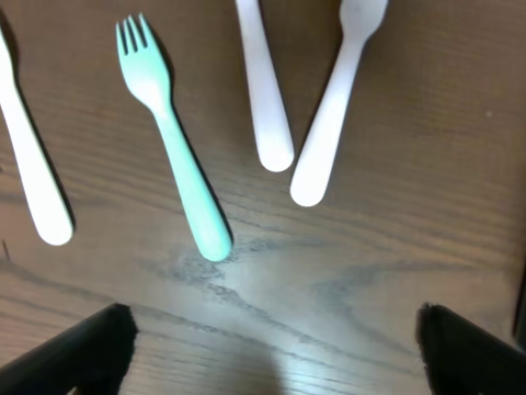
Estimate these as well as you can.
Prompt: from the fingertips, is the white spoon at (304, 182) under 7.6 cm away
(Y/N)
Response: N

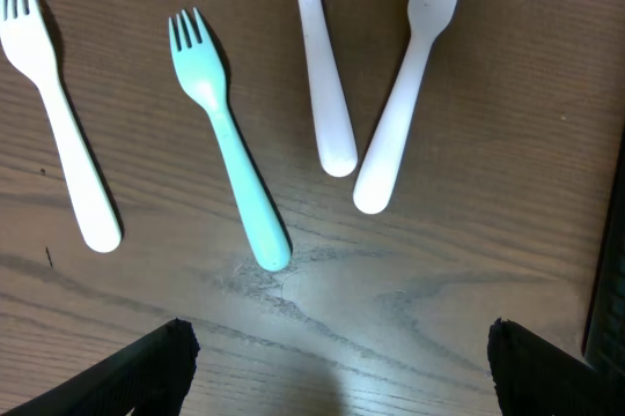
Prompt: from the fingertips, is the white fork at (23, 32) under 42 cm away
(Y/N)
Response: Y

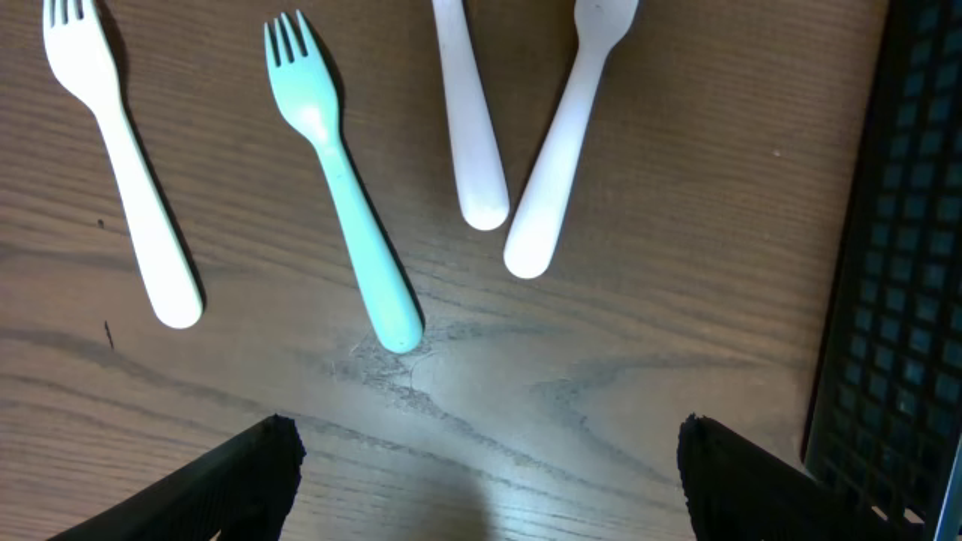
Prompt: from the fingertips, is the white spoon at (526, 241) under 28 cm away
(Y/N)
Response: Y

